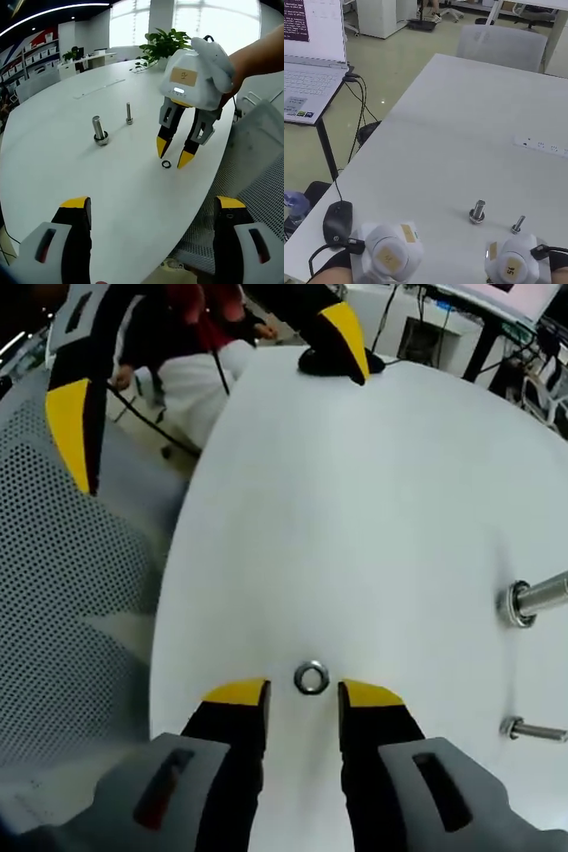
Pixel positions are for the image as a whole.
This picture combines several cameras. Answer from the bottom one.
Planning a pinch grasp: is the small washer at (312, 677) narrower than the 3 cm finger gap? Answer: Yes.
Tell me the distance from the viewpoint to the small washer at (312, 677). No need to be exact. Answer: 13 cm, roughly.
